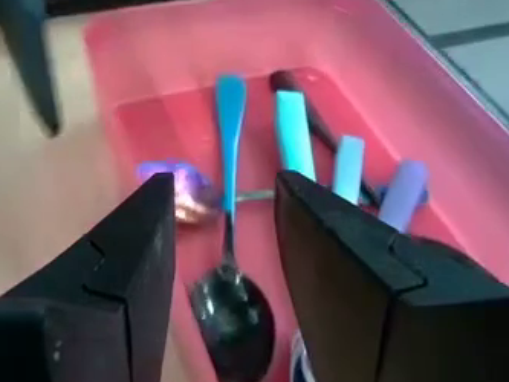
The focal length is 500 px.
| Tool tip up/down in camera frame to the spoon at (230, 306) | Down. |
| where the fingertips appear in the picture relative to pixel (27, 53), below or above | Below. |
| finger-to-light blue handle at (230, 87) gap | 23.5 cm. |
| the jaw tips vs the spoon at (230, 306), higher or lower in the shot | Higher. |
